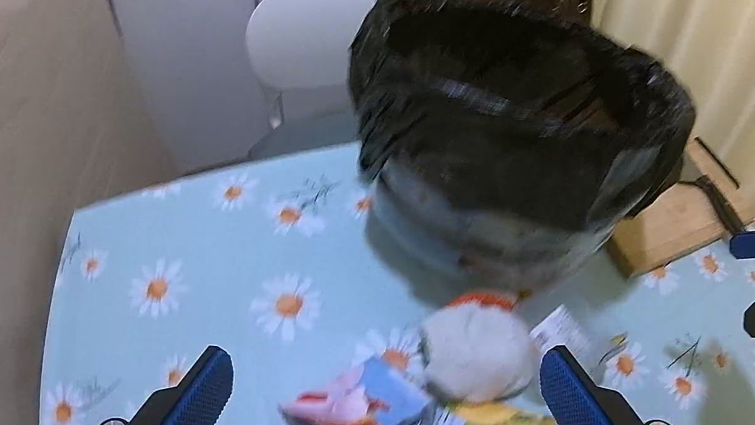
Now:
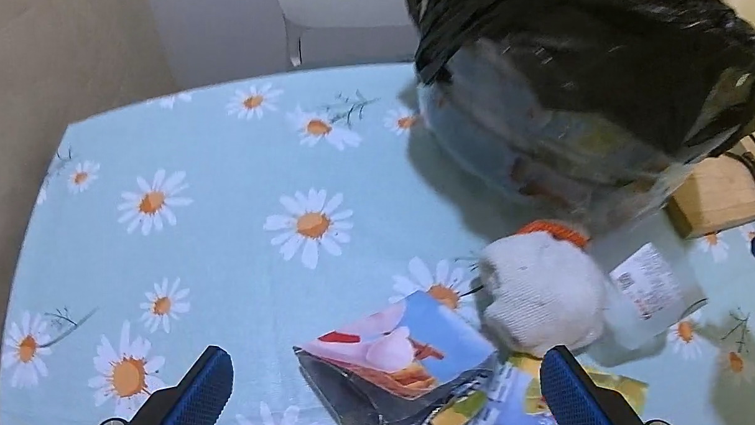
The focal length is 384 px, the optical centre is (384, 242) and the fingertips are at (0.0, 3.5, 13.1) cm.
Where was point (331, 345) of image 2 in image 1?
[304, 403]
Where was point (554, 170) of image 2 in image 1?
[479, 250]
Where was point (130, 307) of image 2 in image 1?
[148, 378]
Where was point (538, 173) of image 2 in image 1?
[468, 252]
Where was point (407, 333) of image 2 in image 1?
[363, 390]
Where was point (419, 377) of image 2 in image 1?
out of view
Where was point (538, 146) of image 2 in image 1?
[462, 234]
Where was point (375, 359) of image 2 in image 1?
[338, 413]
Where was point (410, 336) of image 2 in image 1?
[366, 393]
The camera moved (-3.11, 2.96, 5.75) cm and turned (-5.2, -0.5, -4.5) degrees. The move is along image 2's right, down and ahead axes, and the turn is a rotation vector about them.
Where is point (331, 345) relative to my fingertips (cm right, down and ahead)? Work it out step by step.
Match in image 1: (304, 403)
Lens distortion: too large to triangulate
Estimated depth ≈ 18.6 cm
Right of the camera ≈ -2.7 cm
Down from the camera ≈ 5.1 cm
Offset = (right, down, depth) − fingertips = (-2.7, 5.1, 18.6) − (0.0, 3.5, 13.1) = (-2.7, 1.6, 5.5) cm
Is that point where the fingertips would close? no
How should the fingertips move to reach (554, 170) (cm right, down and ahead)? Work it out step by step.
Match in image 1: (479, 250)
Lens distortion: too large to triangulate
Estimated depth ≈ 20.3 cm
Right of the camera ≈ 9.8 cm
Down from the camera ≈ -4.2 cm
Offset = (right, down, depth) − fingertips = (9.8, -4.2, 20.3) − (0.0, 3.5, 13.1) = (9.8, -7.7, 7.2) cm
Is that point where the fingertips would close? no
